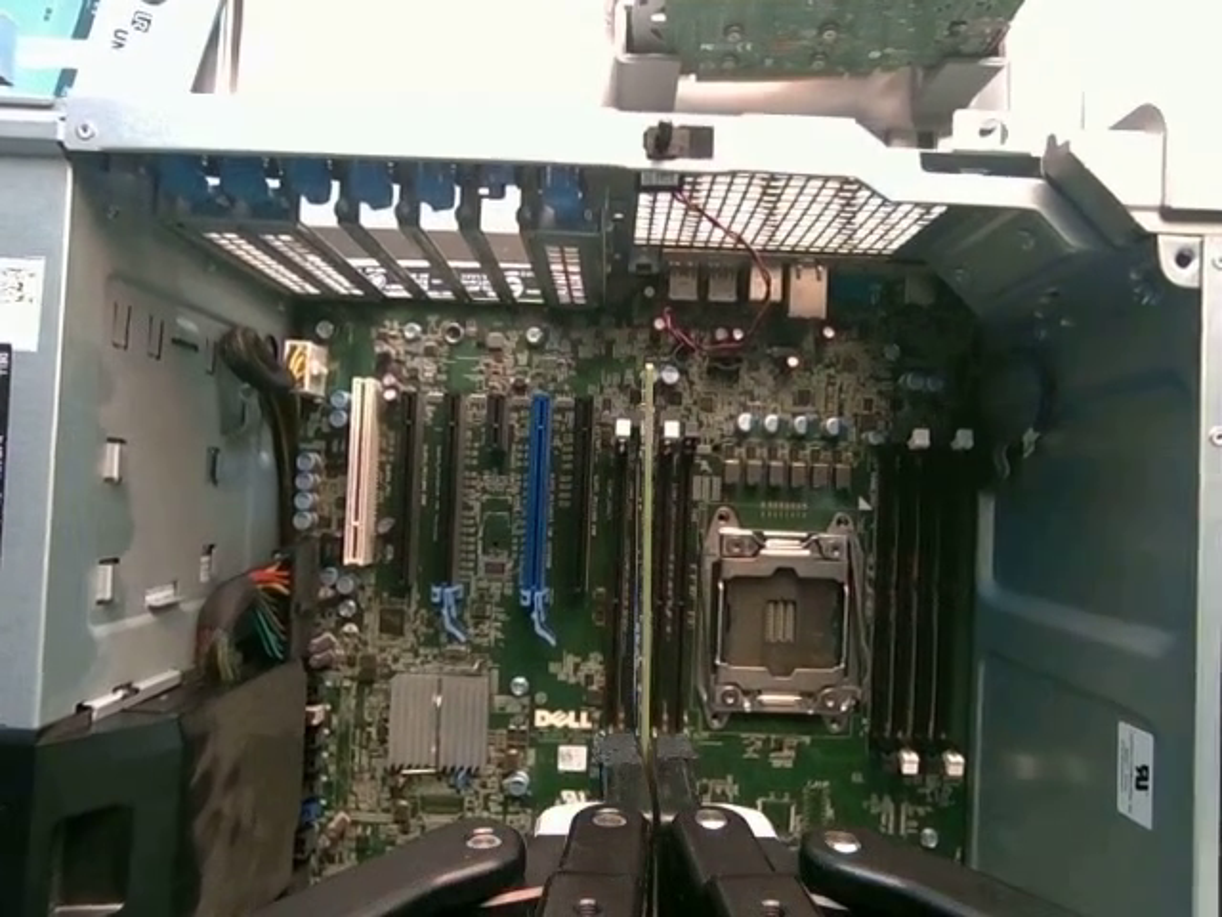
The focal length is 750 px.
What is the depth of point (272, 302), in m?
0.34
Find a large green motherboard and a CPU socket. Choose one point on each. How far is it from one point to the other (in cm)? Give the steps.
Large green motherboard: at (554, 497), depth ≈ 35.9 cm
CPU socket: at (778, 621), depth ≈ 35.4 cm
Offset across the image ≈ 12.1 cm
Depth offset = 35.9 - 35.4 = 0.5 cm
Distance = sqrt(offset across the image^2 + depth offset^2) = sqrt(12.1^2 + 0.5^2) = 12.1 cm
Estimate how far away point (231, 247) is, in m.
0.28
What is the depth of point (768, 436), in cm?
35.9
